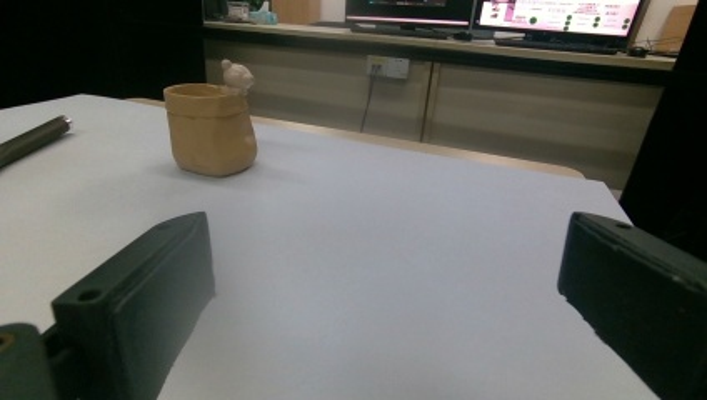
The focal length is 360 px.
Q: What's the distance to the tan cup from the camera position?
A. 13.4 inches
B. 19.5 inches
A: A
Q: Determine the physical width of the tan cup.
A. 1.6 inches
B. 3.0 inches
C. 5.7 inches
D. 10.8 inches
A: B
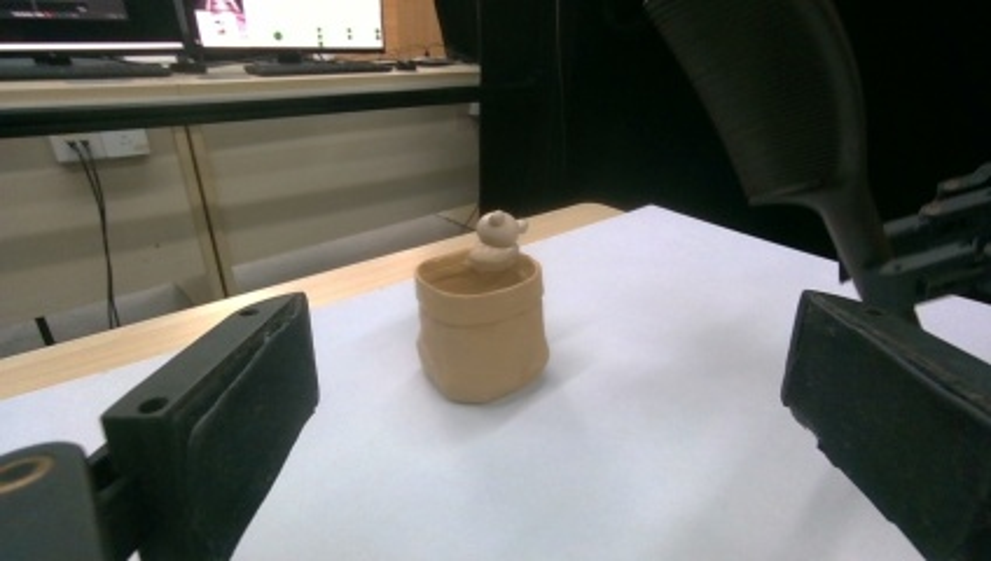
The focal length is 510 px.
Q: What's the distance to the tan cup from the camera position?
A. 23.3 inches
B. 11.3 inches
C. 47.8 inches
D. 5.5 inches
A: B
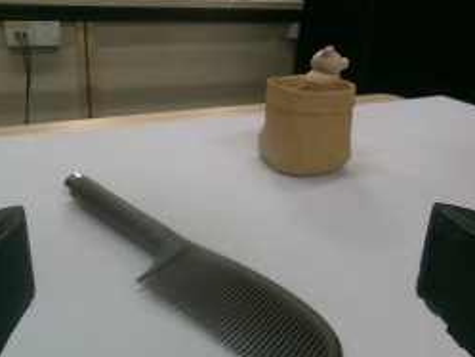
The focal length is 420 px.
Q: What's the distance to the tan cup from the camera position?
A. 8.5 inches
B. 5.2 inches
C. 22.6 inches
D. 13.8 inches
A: D
